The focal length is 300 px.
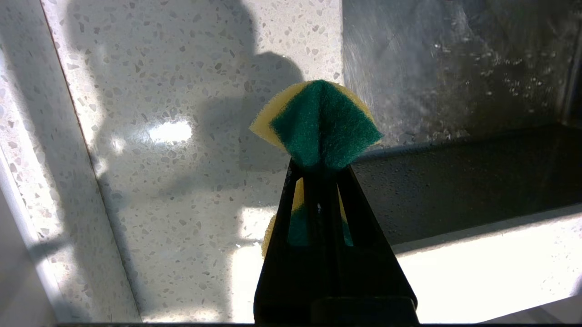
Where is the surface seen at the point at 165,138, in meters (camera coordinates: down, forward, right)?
(-0.017, 0.173, -0.072)

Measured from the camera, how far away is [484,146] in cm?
44.9

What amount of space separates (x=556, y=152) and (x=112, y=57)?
537mm

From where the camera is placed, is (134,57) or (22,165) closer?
(22,165)

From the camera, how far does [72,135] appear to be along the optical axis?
0.152 m

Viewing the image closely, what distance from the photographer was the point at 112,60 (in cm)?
15.6

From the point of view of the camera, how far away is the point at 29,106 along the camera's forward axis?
123 millimetres

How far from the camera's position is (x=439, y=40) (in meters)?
0.419

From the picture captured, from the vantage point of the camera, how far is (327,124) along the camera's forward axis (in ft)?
0.251

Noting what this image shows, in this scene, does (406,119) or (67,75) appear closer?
(67,75)

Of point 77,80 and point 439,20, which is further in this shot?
point 439,20

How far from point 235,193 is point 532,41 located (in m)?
0.533

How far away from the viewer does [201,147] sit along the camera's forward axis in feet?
0.586

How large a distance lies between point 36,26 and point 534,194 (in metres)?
0.426

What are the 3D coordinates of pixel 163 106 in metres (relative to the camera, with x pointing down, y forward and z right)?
(-0.035, 0.168, -0.071)

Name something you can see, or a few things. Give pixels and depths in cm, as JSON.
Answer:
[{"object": "green-and-yellow sponge", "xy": [318, 122], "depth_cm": 7.6}, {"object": "speckled countertop", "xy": [182, 150], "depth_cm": 17.7}]

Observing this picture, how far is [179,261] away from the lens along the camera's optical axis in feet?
0.649

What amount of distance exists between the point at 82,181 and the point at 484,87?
1.735ft
